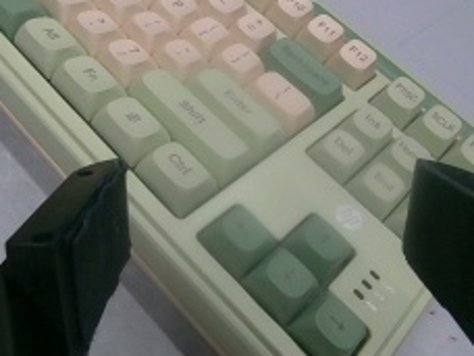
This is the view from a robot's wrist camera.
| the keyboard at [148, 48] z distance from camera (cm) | 17.7 |
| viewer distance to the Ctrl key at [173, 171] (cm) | 14.4 |
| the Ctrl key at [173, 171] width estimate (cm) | 2.2 |
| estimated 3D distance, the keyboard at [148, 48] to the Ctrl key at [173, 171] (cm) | 6.0 |
